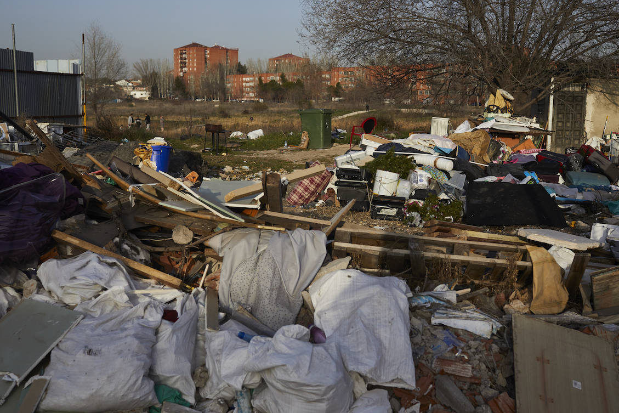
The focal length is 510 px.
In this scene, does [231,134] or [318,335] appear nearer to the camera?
[318,335]

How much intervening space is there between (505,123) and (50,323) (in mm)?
12125

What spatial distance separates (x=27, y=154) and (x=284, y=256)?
4.63 metres

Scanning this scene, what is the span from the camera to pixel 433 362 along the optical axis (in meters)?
3.32

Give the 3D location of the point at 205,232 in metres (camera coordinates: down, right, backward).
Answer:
(0.23, -0.93, -4.54)

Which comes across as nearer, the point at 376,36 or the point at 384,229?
the point at 384,229

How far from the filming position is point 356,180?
8530mm

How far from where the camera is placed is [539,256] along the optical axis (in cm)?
444

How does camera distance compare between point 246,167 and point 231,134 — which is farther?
point 231,134

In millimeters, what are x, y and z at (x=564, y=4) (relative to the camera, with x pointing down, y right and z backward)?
(-6239, 7905, -15578)

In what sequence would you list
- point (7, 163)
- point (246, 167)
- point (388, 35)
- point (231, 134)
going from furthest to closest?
point (231, 134) > point (388, 35) > point (246, 167) > point (7, 163)

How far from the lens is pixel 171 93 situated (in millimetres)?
79265

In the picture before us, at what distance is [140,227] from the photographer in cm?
478

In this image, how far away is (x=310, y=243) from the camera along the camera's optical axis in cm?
412

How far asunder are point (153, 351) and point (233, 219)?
160 cm

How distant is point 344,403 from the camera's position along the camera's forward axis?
282 cm

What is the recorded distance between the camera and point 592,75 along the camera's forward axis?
50.5ft

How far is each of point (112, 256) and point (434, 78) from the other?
51.4 ft

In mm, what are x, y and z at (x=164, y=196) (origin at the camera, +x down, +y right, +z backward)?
(-95, -1420, -5007)

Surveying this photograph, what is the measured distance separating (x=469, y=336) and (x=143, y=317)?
7.45 feet

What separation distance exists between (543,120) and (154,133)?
14.1m

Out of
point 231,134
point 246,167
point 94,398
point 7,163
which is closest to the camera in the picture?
point 94,398

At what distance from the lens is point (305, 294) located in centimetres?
379
